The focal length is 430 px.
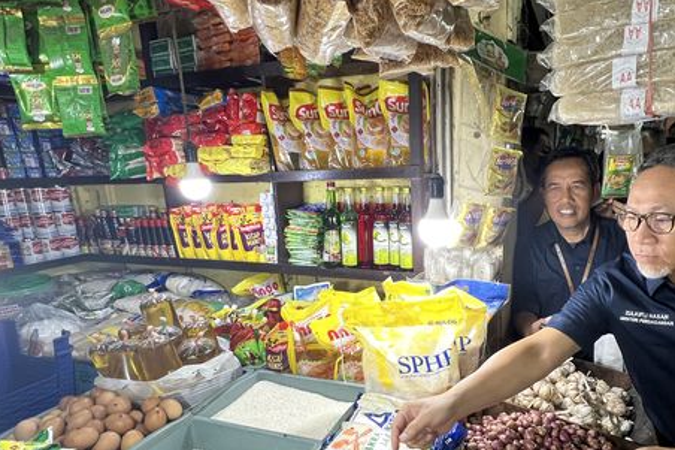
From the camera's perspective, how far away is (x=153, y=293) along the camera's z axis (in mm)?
3501

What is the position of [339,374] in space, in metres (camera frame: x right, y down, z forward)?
(0.03, 0.75, 2.08)

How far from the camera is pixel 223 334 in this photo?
254 centimetres

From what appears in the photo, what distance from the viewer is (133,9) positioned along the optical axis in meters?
2.88

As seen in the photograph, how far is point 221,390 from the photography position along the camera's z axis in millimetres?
2040

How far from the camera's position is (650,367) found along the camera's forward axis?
58.2 inches

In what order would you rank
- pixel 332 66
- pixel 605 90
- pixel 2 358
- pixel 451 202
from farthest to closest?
pixel 2 358, pixel 332 66, pixel 451 202, pixel 605 90

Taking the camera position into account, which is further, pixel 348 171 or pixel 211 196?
pixel 211 196

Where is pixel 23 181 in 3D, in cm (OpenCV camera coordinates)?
(-226, -28, 367)

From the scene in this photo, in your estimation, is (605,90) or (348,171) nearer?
(605,90)

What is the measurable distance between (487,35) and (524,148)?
1.40m

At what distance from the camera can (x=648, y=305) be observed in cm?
145

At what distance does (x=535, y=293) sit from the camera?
269cm

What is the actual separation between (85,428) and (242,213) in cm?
179

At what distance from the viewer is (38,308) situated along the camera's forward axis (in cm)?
359

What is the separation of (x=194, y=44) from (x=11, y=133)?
157 centimetres

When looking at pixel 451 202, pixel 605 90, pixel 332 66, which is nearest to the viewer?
pixel 605 90

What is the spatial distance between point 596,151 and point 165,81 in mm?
3665

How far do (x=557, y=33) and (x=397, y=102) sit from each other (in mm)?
891

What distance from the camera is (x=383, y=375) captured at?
5.38 feet

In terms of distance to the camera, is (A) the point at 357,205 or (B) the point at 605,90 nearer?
(B) the point at 605,90

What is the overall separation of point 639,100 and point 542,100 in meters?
1.98

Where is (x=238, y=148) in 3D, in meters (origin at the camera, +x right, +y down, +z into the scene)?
(-0.60, -0.47, 3.02)
